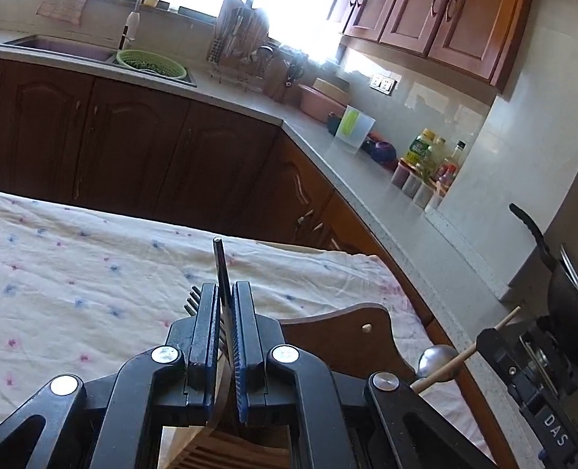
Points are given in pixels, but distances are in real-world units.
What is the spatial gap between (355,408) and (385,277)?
579 millimetres

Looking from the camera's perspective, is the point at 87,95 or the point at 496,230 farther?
the point at 87,95

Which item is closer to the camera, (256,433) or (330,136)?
(256,433)

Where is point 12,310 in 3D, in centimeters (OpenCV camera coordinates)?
(-25.3, 8.0, 22.1)

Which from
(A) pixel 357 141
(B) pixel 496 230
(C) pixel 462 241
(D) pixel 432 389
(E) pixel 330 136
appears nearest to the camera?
(D) pixel 432 389

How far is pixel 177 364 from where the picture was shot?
0.07m

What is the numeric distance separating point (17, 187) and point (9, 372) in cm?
115.3

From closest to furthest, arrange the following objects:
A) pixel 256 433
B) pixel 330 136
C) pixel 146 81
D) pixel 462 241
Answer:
pixel 256 433 → pixel 462 241 → pixel 146 81 → pixel 330 136

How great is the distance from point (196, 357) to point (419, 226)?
2.837ft

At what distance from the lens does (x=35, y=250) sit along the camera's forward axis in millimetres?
288

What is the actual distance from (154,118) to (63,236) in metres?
0.82

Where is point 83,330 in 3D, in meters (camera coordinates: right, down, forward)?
(-0.188, 0.096, 0.255)

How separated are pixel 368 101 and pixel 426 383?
5.359 ft

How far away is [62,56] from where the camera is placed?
783 millimetres

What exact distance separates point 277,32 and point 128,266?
1.73 metres

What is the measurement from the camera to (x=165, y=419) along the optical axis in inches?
2.47

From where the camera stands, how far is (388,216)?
30.69 inches

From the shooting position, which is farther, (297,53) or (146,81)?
(297,53)

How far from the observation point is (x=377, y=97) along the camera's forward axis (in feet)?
5.04

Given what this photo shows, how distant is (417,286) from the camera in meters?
0.59

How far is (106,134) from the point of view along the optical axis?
3.211 ft

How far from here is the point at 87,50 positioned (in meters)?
1.03

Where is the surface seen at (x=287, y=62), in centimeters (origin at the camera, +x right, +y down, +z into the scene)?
(2.3, -82.3, 143.0)
